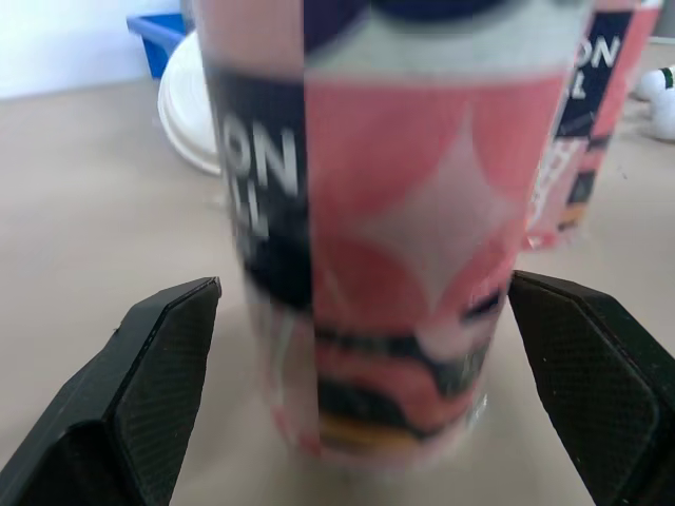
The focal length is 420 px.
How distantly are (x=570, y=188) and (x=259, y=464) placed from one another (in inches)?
6.42

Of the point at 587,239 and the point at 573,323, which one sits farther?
the point at 587,239

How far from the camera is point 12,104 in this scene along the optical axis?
1.275 feet

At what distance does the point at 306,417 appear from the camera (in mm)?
91

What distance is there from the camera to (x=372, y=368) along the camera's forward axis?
76 mm

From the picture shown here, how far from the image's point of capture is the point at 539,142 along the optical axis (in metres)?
0.063

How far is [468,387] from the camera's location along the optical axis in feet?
0.297

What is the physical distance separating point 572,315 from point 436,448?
1.76 inches

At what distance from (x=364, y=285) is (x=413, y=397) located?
29 mm

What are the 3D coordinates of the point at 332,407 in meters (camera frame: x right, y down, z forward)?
(-0.001, 0.031, 0.084)

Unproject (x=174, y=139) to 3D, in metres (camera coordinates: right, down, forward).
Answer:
(-0.103, -0.071, 0.259)

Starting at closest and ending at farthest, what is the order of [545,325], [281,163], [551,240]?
[281,163] → [545,325] → [551,240]

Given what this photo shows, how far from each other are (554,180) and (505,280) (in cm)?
12.3

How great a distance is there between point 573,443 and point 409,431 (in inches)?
1.20

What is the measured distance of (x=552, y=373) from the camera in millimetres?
79

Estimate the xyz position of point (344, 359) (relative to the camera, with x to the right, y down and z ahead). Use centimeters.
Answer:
(0.1, 1.9, 7.6)

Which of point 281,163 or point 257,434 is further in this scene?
point 257,434

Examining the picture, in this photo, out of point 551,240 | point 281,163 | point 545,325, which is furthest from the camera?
point 551,240

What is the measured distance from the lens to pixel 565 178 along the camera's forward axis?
17.5 cm

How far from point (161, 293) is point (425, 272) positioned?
5.4 cm

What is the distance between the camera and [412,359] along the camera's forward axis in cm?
7.5

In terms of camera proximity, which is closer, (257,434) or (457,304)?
(457,304)

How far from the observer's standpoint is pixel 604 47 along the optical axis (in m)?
0.145
